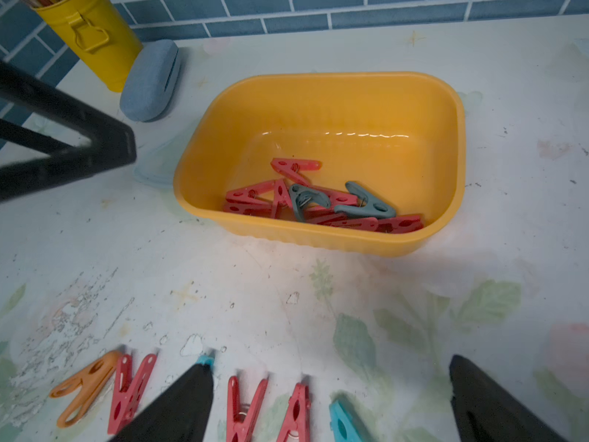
(1) Determine the left-right offset of the teal peg located at [340, 420] from the fingertips. I need it in cm. Leave out the unit. Use signs: + is left.
Solution: -1.1
(2) Suppose you drive the end effector forward by 7.3 cm. Would you still come up short of the teal peg located at [340, 420]?
Solution: no
